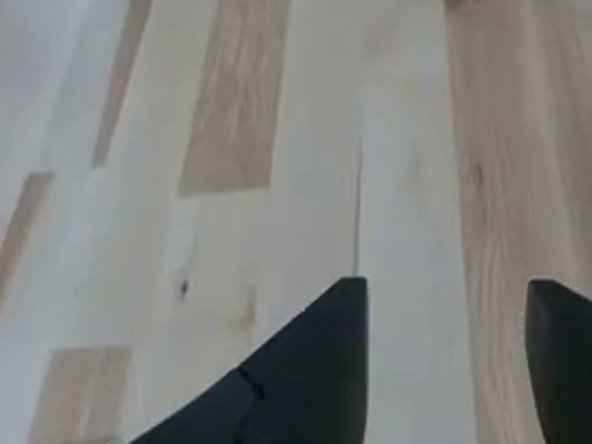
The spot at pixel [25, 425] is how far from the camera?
30.7 centimeters.

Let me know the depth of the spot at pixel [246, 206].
33.8 centimeters.

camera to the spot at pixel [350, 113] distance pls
35.2 centimeters.

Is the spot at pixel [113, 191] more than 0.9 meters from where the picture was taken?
Nope.

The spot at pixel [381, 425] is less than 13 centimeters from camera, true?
Nope.

